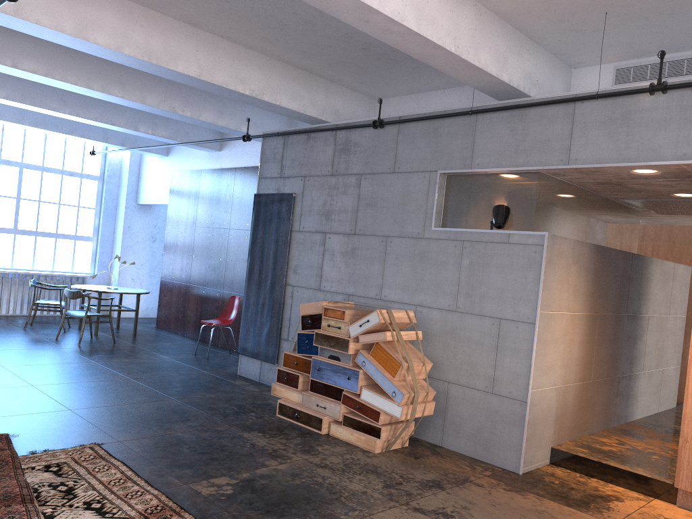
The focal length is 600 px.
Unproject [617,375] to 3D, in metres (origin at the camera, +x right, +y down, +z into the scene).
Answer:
(2.76, 1.15, 6.72)

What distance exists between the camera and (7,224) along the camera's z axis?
11.8 metres

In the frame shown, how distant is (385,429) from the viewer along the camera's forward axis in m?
5.45

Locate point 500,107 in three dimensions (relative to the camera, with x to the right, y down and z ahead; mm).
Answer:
(1189, -1522, 5527)

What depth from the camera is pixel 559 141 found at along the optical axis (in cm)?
522

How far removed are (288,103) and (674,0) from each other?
13.8 feet

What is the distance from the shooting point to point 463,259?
5.83 meters

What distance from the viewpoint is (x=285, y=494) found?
429cm

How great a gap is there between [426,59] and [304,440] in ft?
11.8

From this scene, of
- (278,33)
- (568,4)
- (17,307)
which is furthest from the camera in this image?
(17,307)

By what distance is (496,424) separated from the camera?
547cm

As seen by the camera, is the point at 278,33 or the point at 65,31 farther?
the point at 278,33

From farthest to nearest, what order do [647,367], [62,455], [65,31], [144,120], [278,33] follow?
[144,120], [647,367], [278,33], [65,31], [62,455]

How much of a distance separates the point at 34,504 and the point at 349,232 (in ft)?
13.8

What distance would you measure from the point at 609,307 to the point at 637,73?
2402 mm

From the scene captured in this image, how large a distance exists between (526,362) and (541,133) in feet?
6.70

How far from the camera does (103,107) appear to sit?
9.32 metres

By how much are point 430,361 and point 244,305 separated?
3.39m

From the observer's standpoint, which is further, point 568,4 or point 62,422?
point 62,422

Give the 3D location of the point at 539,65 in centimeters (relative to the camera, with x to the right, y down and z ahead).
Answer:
(163, -201, 581)

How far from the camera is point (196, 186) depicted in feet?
37.1

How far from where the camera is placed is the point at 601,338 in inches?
249

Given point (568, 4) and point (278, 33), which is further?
point (278, 33)
